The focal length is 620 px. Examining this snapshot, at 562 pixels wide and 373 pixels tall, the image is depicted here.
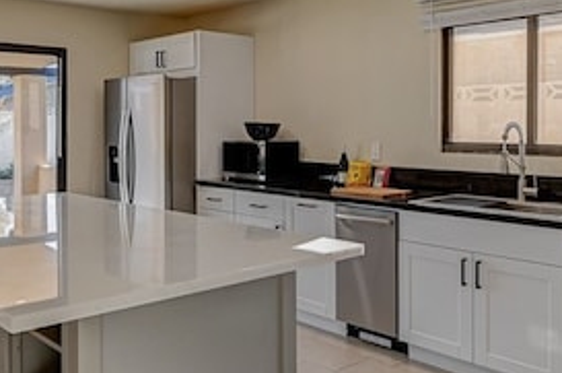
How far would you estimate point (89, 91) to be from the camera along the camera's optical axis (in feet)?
17.6

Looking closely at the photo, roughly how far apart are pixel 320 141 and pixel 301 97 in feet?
1.29

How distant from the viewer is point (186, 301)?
6.98 ft

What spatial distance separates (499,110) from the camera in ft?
12.7

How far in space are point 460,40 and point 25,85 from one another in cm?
346

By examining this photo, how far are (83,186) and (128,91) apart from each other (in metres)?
0.98

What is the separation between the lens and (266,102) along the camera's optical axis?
5.22m

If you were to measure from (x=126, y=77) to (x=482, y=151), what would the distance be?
10.3 feet

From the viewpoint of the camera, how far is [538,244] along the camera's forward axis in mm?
3024

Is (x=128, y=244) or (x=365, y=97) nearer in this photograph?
(x=128, y=244)

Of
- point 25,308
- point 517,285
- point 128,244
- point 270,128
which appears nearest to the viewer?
point 25,308

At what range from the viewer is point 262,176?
4.75m

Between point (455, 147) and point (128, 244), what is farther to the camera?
point (455, 147)

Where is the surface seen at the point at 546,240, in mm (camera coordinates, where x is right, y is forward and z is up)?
(1195, 2996, -228)

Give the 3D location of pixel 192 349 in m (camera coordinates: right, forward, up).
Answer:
(-0.31, 2.15, -0.54)

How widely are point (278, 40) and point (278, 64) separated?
0.67ft

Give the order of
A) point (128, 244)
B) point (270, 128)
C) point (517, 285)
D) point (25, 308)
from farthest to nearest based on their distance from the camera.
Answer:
point (270, 128), point (517, 285), point (128, 244), point (25, 308)

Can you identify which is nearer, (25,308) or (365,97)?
(25,308)

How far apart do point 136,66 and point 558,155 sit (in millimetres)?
3552

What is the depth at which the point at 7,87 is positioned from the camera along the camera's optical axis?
16.2 feet

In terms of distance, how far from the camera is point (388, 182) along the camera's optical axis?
14.0 ft

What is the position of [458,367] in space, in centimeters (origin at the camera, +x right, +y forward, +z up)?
(91, 348, -93)

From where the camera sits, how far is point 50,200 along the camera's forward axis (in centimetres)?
352
